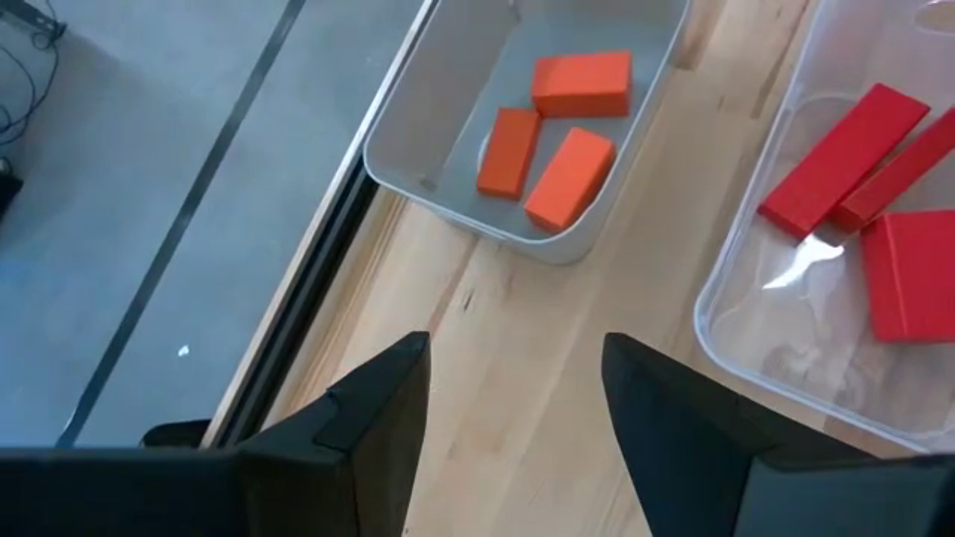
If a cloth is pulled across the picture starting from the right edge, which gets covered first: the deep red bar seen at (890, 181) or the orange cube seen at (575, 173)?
the deep red bar
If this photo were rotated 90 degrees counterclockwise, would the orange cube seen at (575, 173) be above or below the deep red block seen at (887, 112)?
below
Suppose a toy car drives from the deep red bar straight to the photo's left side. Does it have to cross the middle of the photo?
yes
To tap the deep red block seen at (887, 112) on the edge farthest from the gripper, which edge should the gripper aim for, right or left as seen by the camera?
right
